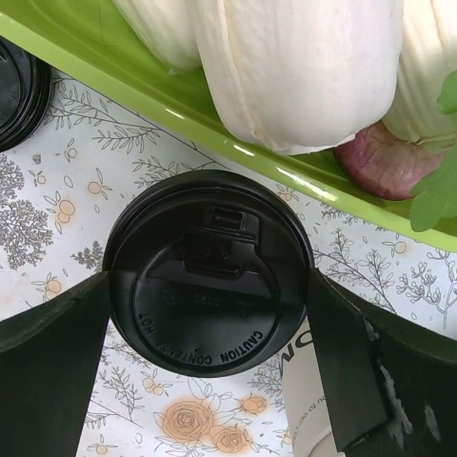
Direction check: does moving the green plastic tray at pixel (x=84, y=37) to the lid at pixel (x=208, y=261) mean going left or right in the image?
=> Right.
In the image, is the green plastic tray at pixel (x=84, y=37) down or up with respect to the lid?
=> Up.
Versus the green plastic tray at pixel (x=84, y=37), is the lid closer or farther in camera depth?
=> Closer.
